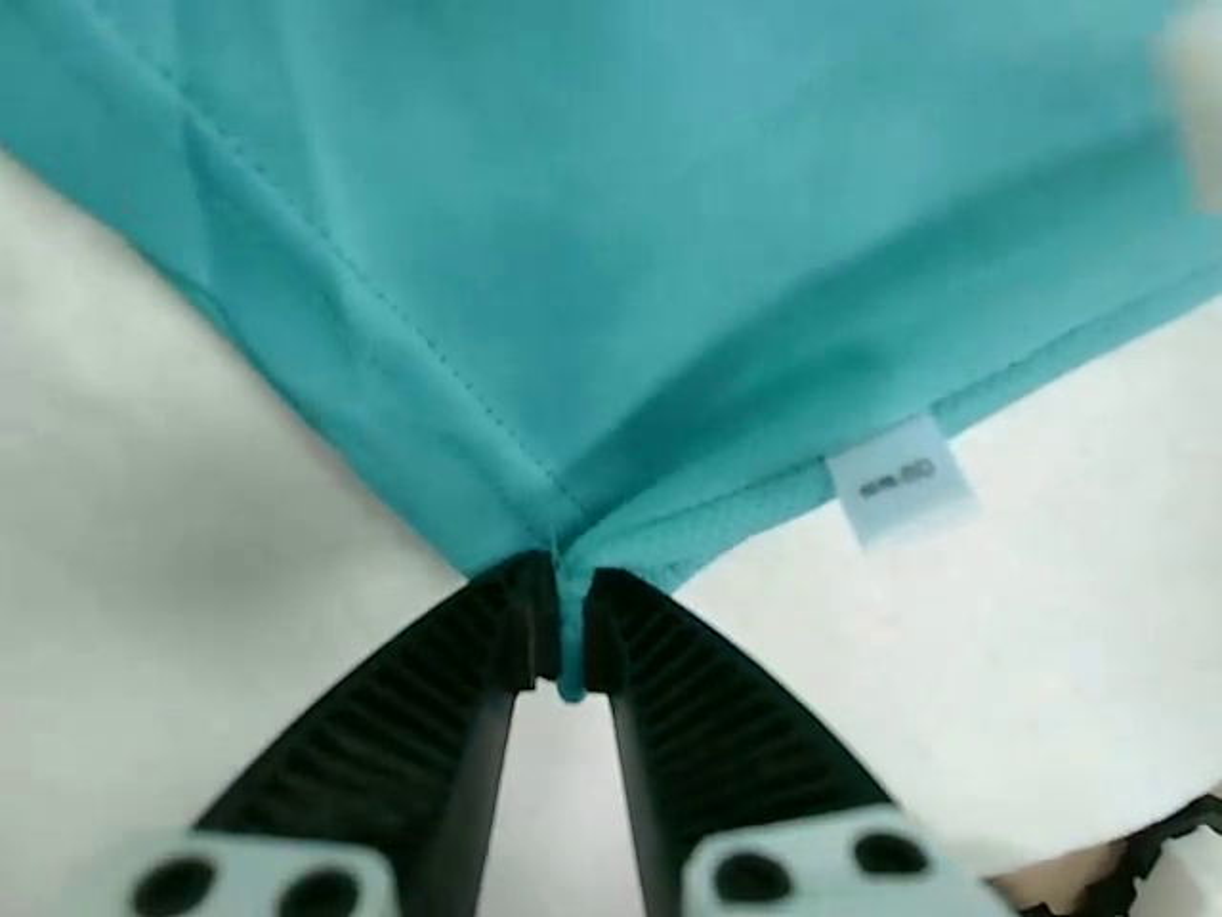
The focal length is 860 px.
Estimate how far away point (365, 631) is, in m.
0.14
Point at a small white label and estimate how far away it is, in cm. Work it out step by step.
Pixel: (898, 488)
Edge pixels: (842, 507), (954, 456)
Span in pixels = √((954 − 842)² + (507 − 456)²) = 123 px
Real span ≈ 1.9 cm
Distance = focal length × real span ÷ span in pixels = 860 × 1.9 ÷ 123 = 13.3 cm
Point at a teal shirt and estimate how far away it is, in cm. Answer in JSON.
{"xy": [632, 249], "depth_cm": 11.4}
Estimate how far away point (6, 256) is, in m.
0.11
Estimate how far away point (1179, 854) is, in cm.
18.7
